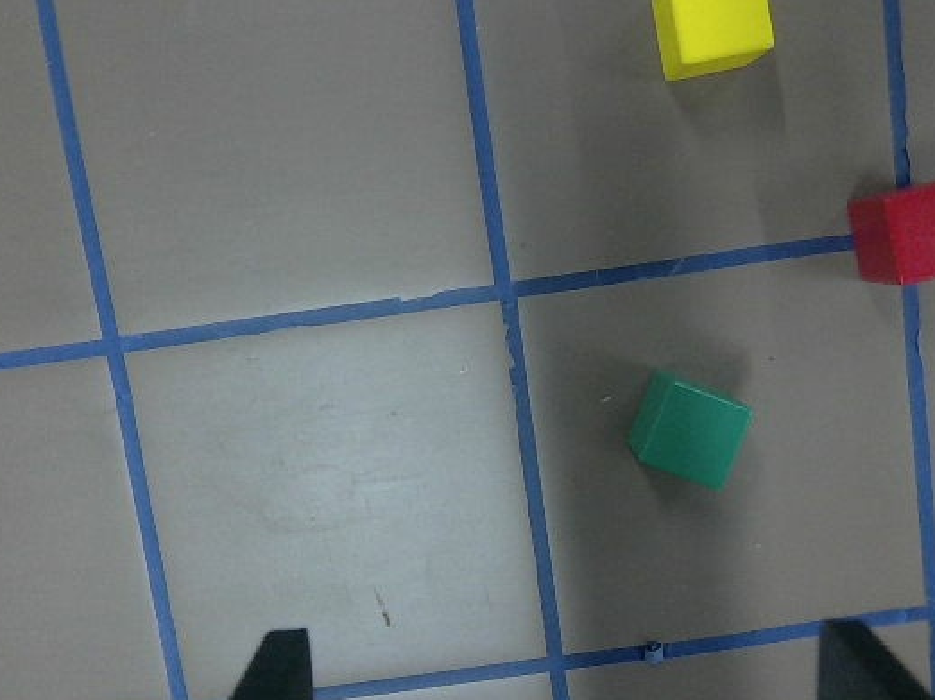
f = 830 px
Operator: How far to go forward till I'm level with the red block at [916, 233]?
Robot: About 11.7 inches, forward only.
Operator: How far should the hand move laterally to line up with the red block at [916, 233]?
Robot: Best guess: 8.3 inches right.
Operator: According to the camera on the gripper, do we move up or down to point at the red block at [916, 233]?
Robot: Head up to aim at the red block at [916, 233].
